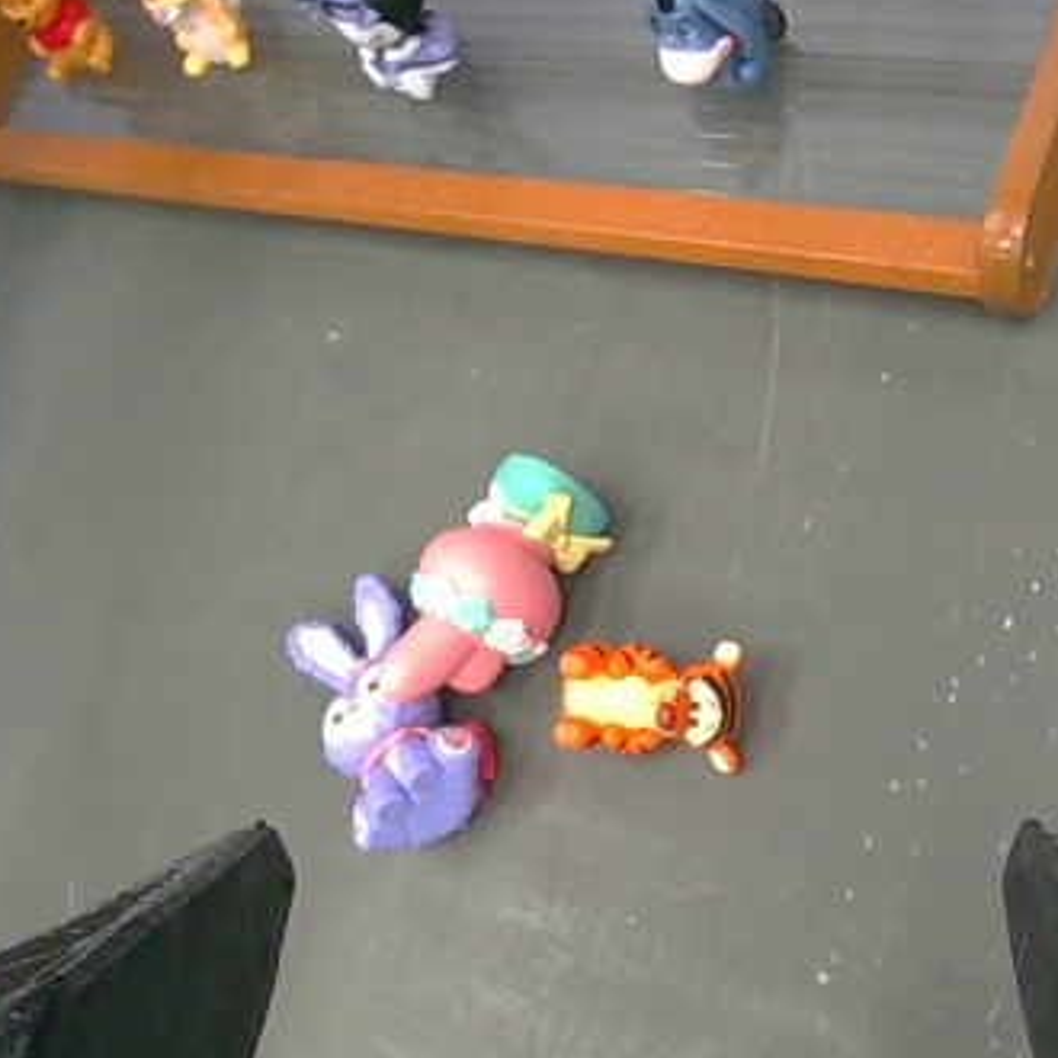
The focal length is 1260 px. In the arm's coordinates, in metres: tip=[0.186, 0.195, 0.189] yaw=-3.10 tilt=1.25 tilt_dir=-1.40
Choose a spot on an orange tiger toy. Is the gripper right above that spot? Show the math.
Orange tiger toy: at (629, 700)
Spot straight below the gripper: (928, 1005)
Error right in the image ≈ -0.068 m
Error up in the image ≈ 0.079 m
Image right, in the arm's axes = (cos(yaw), sin(yaw)) = (cos(-3.10), sin(-3.10)) = (-0.999, -0.042)
Image up, in the arm's axes = (-sin(yaw), cos(yaw)) = (0.042, -0.999)
Move = error right × image right + error up × image up = -0.068 × (-0.999, -0.042) + 0.079 × (0.042, -0.999) = (0.071, -0.076) m
New position = tip + move = (0.186, 0.195) + (0.071, -0.076) = (0.257, 0.119) m
Distance to move = √(0.071² + (-0.076)²) = 0.104 m
Lined up (within 0.02 m)? 0.104 ≥ 0.02, so no
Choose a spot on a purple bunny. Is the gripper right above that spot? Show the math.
Purple bunny: at (424, 771)
Spot straight below the gripper: (928, 1005)
Error right in the image ≈ -0.124 m
Error up in the image ≈ 0.062 m
Image right, in the arm's axes = (cos(yaw), sin(yaw)) = (cos(-3.10), sin(-3.10)) = (-0.999, -0.042)
Image up, in the arm's axes = (-sin(yaw), cos(yaw)) = (0.042, -0.999)
Move = error right × image right + error up × image up = -0.124 × (-0.999, -0.042) + 0.062 × (0.042, -0.999) = (0.126, -0.057) m
New position = tip + move = (0.186, 0.195) + (0.126, -0.057) = (0.312, 0.138) m
Distance to move = √(0.126² + (-0.057)²) = 0.138 m
Lined up (within 0.02 m)? 0.138 ≥ 0.02, so no
